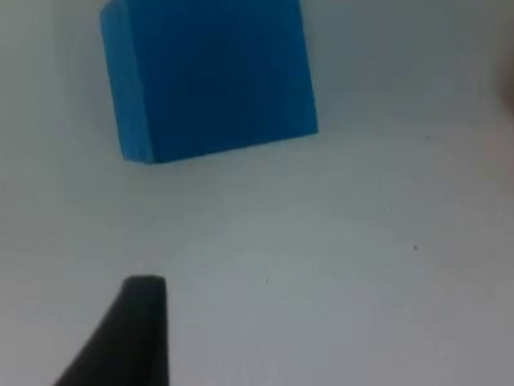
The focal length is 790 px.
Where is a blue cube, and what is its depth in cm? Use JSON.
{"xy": [209, 74], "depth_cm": 22.0}
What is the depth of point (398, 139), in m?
0.287
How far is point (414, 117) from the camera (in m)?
0.289
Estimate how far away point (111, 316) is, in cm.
10.1
